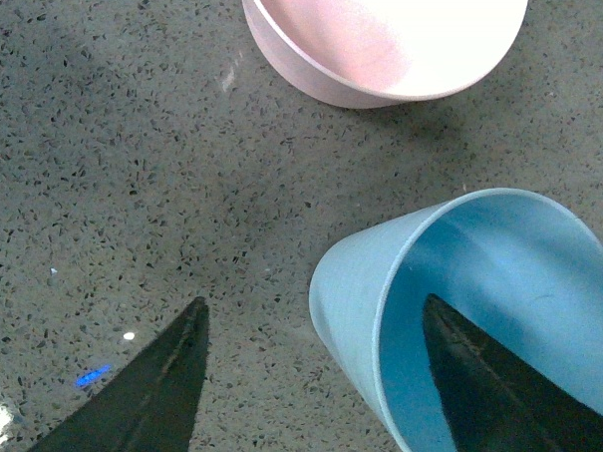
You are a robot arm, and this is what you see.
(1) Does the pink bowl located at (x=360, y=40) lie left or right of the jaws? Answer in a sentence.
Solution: To line up with the pink bowl located at (x=360, y=40), the gripper must shift right.
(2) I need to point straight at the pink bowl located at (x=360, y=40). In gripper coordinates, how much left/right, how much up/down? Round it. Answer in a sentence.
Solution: The in-plane displacement from the gripper axis to the pink bowl located at (x=360, y=40) amounts to 0.03 meters right and 0.05 meters up.
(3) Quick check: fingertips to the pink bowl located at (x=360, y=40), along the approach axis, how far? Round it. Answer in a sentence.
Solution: Projected onto the approach axis, the distance from the fingertips to the pink bowl located at (x=360, y=40) comes to 0.13 meters.
